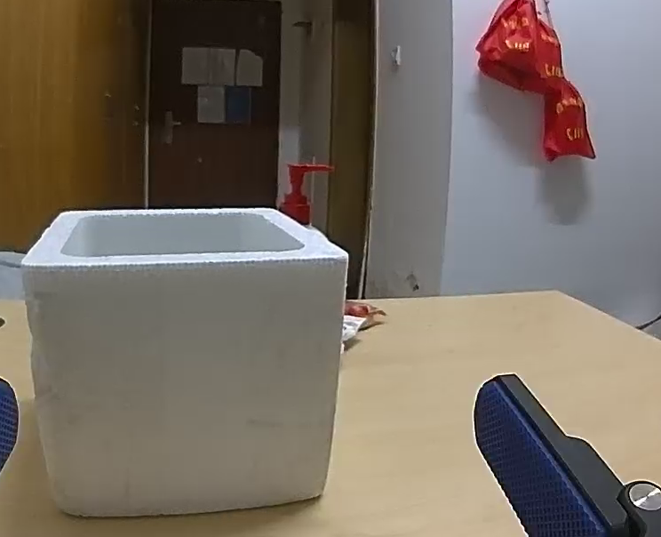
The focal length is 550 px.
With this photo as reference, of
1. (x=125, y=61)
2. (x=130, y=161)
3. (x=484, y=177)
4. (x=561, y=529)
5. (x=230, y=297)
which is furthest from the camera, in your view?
(x=130, y=161)

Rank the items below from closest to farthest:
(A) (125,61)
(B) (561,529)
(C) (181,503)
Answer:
1. (B) (561,529)
2. (C) (181,503)
3. (A) (125,61)

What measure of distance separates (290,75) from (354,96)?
1345 mm

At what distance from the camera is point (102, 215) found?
393 millimetres

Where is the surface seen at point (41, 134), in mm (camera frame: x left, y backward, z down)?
(946, -1584, -434)

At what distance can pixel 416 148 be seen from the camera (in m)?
2.12

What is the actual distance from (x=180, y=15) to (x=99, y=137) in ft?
7.47

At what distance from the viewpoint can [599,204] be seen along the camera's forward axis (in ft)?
6.68

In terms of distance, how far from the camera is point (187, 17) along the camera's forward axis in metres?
3.88

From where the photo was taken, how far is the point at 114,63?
2328 mm

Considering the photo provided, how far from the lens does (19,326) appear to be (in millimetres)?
573

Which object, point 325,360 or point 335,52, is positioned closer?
point 325,360

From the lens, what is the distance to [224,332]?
28.0 centimetres

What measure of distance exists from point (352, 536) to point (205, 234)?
0.25m

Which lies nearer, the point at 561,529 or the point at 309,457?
the point at 561,529

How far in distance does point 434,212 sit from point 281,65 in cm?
269.3

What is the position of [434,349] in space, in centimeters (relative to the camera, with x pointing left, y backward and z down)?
(-11.7, -60.4, 9.1)

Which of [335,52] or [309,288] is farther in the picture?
[335,52]

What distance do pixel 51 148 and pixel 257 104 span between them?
9.003 feet

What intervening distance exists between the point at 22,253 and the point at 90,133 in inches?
21.20

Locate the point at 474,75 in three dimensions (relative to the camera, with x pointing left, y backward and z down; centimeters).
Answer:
(-52.1, -178.6, -65.6)

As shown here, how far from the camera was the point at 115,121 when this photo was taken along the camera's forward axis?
2.44 m

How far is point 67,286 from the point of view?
24.7 cm
